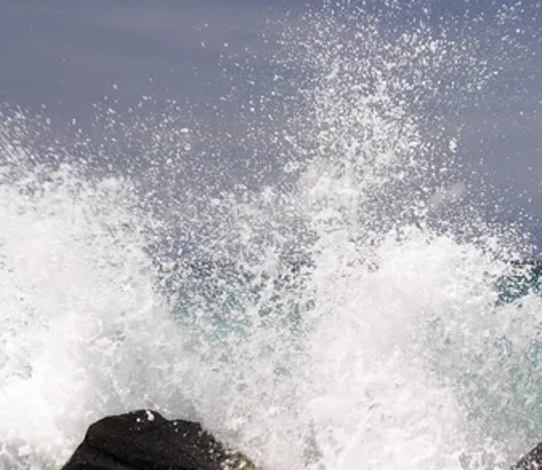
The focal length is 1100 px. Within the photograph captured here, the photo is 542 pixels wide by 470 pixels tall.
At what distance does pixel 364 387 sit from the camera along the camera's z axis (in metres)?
6.85

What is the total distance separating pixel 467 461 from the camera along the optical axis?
6457 millimetres

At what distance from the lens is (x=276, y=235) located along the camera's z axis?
9.17 metres

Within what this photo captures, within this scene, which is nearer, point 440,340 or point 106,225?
point 440,340

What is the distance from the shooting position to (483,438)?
23.0 feet

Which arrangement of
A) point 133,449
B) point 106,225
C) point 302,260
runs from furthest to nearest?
1. point 106,225
2. point 302,260
3. point 133,449

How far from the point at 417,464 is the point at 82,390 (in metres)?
3.42

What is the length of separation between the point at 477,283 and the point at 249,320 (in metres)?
2.03

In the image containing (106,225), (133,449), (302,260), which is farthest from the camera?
(106,225)

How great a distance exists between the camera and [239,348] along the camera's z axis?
856cm

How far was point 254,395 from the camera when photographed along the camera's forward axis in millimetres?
7754

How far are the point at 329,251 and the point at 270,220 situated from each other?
55.4 inches

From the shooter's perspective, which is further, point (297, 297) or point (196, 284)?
point (196, 284)

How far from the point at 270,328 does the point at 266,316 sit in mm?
257

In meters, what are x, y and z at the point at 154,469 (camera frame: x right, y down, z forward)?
(-0.67, 1.35, 6.29)

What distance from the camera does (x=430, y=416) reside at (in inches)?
255

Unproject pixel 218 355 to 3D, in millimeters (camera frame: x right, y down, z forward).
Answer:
(-406, 937, 8554)

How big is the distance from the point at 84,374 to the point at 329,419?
274 centimetres

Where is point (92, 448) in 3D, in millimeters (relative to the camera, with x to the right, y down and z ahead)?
(-1025, 1222, 6276)

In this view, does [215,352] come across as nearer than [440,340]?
No

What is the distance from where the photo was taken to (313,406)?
6.83 metres

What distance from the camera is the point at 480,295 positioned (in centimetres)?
770

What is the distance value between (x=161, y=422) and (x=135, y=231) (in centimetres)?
343
